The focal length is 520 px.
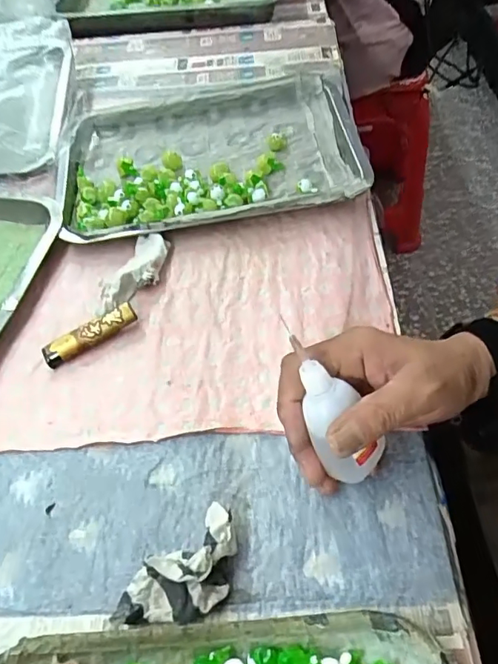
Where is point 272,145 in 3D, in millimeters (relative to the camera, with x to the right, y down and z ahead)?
(24, -193, 543)

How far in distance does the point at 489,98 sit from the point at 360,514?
160.0 centimetres

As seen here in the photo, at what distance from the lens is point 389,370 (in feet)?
1.05

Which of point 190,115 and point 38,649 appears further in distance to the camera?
point 190,115

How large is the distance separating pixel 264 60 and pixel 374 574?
584 millimetres

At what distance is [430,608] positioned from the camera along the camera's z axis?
306mm

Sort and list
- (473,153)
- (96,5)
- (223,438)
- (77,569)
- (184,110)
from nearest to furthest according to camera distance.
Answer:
(77,569)
(223,438)
(184,110)
(96,5)
(473,153)

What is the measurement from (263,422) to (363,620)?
0.471ft

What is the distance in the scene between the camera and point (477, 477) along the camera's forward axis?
1.295ft

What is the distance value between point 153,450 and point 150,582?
0.295 ft

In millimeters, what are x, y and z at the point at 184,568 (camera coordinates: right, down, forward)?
(-38, 137, 304)

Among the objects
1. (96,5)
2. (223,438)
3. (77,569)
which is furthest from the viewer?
(96,5)

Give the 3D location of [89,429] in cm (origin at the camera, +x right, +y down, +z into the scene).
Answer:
(-11.9, 7.2, 39.0)

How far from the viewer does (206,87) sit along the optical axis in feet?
1.98

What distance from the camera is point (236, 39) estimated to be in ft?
2.13

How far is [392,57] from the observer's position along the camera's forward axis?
962 mm

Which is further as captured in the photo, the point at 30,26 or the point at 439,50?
the point at 439,50

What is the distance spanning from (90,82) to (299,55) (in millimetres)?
266

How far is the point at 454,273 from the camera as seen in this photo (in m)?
1.33

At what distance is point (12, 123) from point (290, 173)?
0.30m

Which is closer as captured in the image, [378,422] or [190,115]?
[378,422]

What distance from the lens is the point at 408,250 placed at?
1368mm

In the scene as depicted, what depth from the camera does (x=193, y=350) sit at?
0.42 meters
